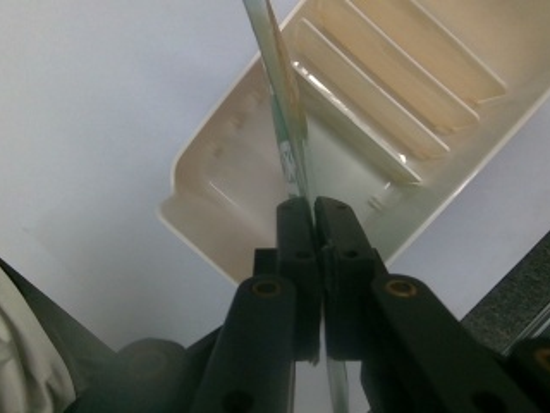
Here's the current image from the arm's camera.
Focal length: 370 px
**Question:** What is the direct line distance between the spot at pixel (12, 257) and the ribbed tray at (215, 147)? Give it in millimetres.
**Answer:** Somewhere around 214 mm.

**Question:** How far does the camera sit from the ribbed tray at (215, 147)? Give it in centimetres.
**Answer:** The camera is 29.6 cm from the ribbed tray at (215, 147).

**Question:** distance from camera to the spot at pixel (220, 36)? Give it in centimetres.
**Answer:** Estimated at 29.0 cm.

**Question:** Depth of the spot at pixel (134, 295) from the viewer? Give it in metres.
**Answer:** It's roughly 0.331 m from the lens.

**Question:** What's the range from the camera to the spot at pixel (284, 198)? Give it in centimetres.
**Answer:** Approximately 30.2 cm.

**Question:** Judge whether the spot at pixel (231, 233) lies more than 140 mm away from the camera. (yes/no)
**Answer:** Yes

